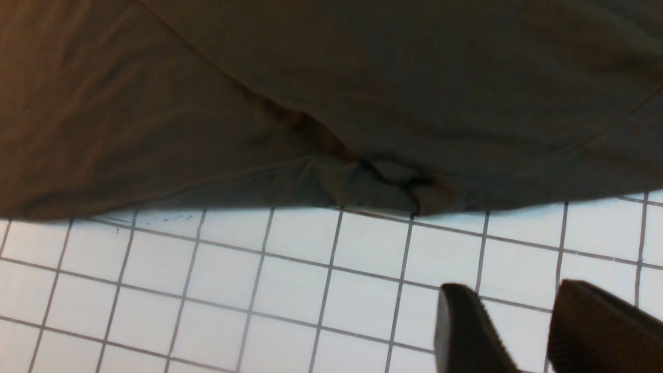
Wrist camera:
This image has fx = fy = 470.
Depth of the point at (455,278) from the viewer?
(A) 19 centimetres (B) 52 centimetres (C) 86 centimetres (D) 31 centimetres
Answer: (D)
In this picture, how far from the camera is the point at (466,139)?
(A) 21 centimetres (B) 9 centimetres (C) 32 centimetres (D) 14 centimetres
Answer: (C)
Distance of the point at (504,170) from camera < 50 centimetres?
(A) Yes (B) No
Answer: (A)
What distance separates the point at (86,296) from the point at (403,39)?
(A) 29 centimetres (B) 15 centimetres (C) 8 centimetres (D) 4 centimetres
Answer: (A)
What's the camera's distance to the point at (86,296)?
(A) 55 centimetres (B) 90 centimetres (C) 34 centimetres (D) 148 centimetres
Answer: (C)
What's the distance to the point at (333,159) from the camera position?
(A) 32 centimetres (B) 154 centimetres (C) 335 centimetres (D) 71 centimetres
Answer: (A)
